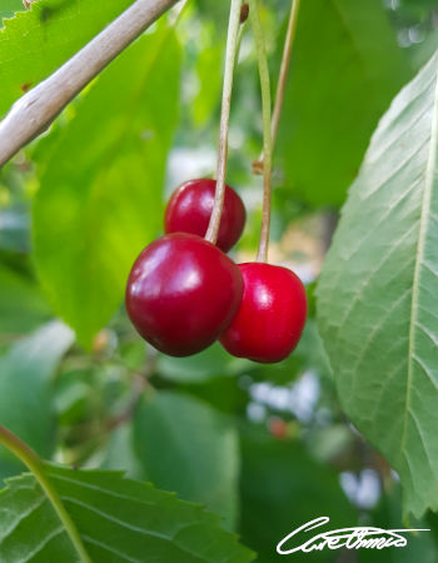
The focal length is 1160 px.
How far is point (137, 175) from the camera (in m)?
0.292
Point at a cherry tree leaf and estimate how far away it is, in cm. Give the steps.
Pixel: (189, 451)
Edges: (147, 397), (237, 514)
Apparent size = sqrt((237 - 147)**2 + (514 - 397)**2) = 148 px
True size ~ 4.4 cm
Depth = focal length * true size / apparent size = 1160 * 4.4 / 148 = 34.5 cm
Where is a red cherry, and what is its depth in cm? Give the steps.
Pixel: (183, 293)
Edges: (165, 353), (198, 237)
Apparent size = sqrt((198 - 165)**2 + (353 - 237)**2) = 121 px
True size ~ 2.0 cm
Depth = focal length * true size / apparent size = 1160 * 2.0 / 121 = 19.2 cm
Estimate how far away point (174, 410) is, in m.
0.355
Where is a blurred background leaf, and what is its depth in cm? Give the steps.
Pixel: (106, 183)
Edges: (66, 320), (157, 30)
Apparent size = sqrt((157 - 66)**2 + (320 - 30)**2) = 304 px
True size ~ 7.5 cm
Depth = focal length * true size / apparent size = 1160 * 7.5 / 304 = 28.6 cm
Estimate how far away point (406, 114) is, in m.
0.228
